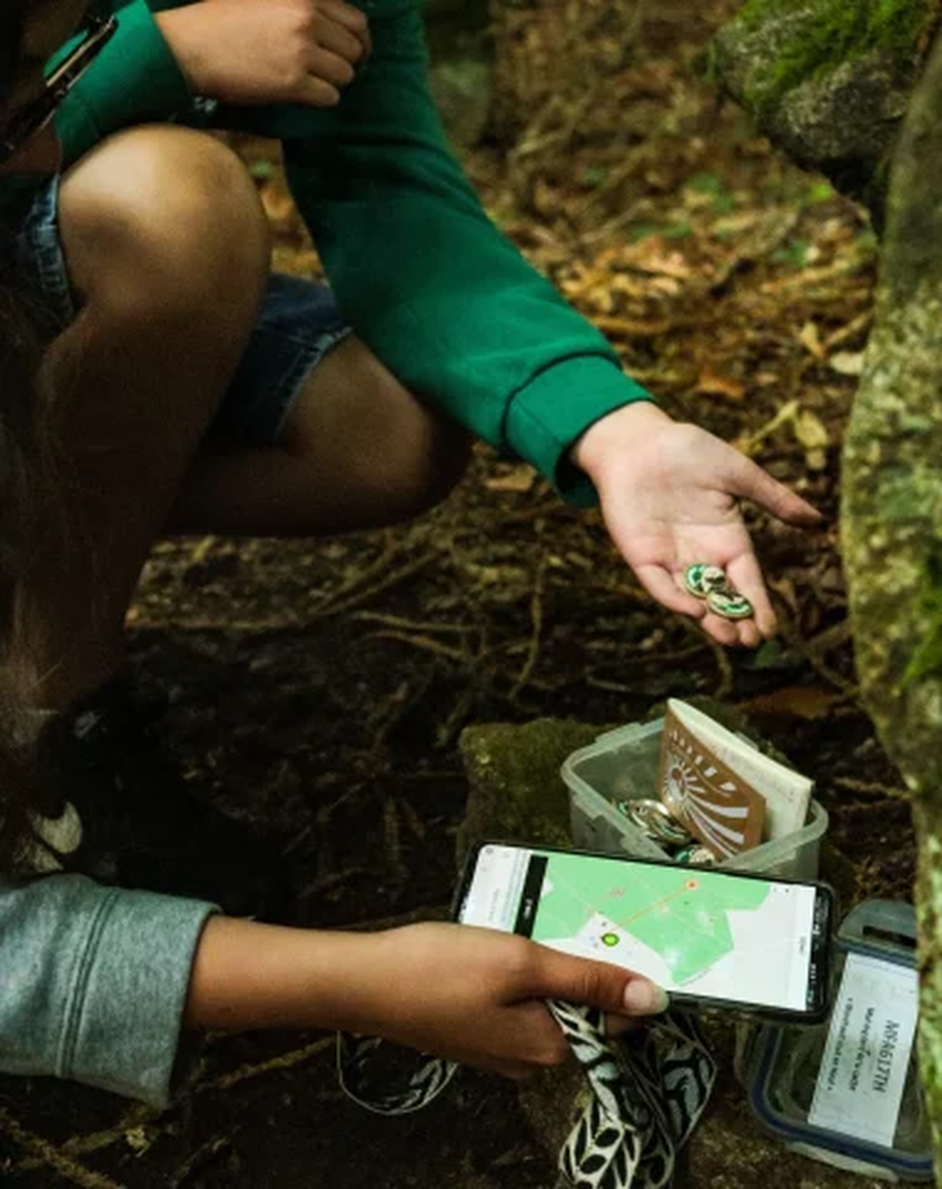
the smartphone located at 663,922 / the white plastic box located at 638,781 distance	0.17 metres.
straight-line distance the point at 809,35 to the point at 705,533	0.31 metres.
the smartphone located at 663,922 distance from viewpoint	1.14 metres.
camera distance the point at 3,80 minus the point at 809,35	-0.22 metres.
